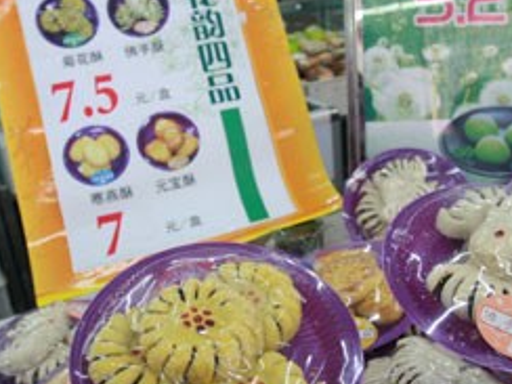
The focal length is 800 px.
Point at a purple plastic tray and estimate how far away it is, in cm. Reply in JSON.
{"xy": [307, 349], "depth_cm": 52.9}
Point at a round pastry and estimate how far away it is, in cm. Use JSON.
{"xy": [200, 334], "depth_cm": 48.0}
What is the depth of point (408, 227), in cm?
61.1
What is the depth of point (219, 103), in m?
0.628
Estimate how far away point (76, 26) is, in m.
0.584
